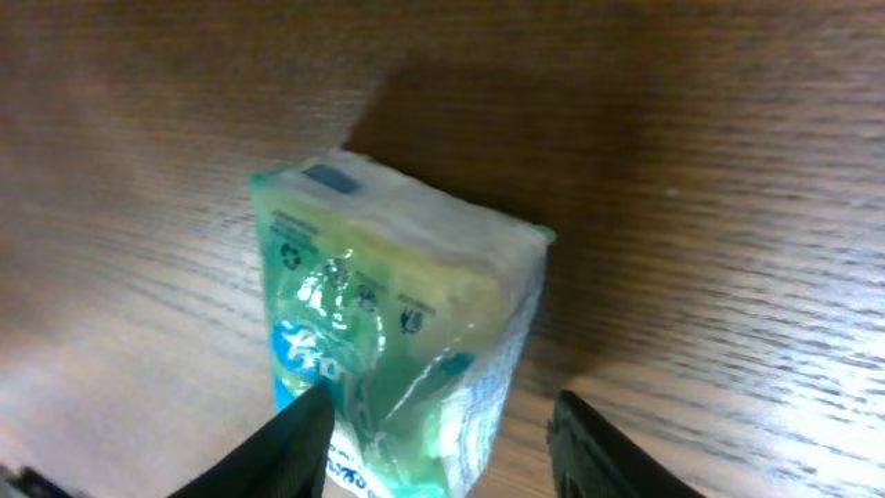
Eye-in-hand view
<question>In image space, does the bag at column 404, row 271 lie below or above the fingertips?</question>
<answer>The bag at column 404, row 271 appears above the fingertips in the 2D image.</answer>
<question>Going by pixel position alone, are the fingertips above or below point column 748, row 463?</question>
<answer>In the picture, the fingertips are above point column 748, row 463.</answer>
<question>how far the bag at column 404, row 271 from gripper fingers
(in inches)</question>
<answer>1.6in, roughly.</answer>
